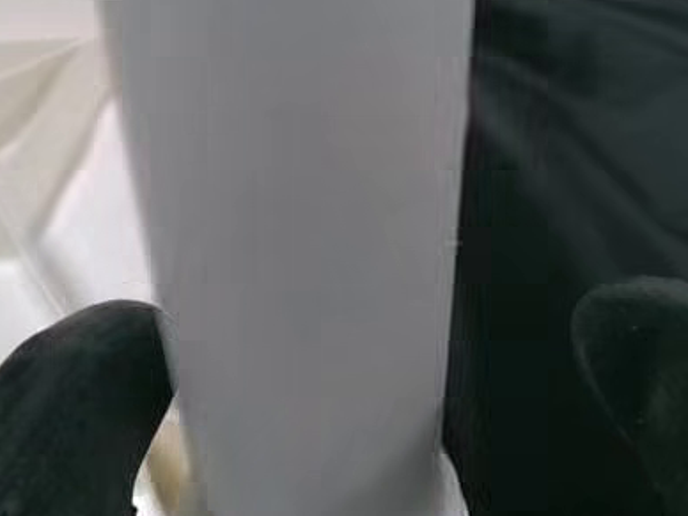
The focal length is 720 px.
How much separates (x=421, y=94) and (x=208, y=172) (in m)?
0.020

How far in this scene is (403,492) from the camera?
0.084 metres

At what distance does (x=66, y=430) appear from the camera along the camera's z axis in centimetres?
6.7

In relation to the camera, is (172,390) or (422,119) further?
(172,390)

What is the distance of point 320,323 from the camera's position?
7.1cm

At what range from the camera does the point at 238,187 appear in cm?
6.4

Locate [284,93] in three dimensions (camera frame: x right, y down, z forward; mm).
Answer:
(-5, -14, 58)

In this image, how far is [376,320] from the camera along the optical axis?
70mm

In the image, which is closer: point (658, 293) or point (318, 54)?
point (318, 54)

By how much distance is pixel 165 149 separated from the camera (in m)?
0.064

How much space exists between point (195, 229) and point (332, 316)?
0.051 feet

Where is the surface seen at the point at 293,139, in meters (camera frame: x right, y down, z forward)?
(-0.004, -0.010, 0.061)

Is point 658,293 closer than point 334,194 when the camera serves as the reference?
No

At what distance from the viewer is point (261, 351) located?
0.073 meters

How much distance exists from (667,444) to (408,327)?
0.035 m

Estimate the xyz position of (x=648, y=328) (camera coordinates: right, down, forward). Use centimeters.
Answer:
(3.6, 0.8, 8.6)

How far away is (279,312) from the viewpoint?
7.0cm

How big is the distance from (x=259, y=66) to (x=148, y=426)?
46 mm

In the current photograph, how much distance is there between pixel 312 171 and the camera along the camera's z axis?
0.063 metres
